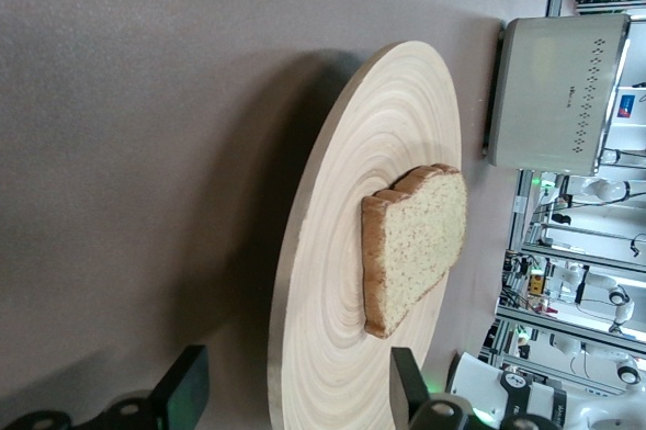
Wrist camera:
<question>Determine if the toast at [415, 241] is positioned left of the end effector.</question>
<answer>No.</answer>
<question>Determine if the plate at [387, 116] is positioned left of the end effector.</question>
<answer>No.</answer>
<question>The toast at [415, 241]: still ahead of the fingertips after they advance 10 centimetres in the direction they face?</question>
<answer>Yes.</answer>
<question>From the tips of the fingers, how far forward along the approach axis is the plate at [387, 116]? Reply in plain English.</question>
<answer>Close to 13.0 centimetres.</answer>
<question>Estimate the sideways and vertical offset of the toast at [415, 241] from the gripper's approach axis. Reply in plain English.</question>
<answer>Shift 8.2 centimetres right and 2.9 centimetres up.</answer>
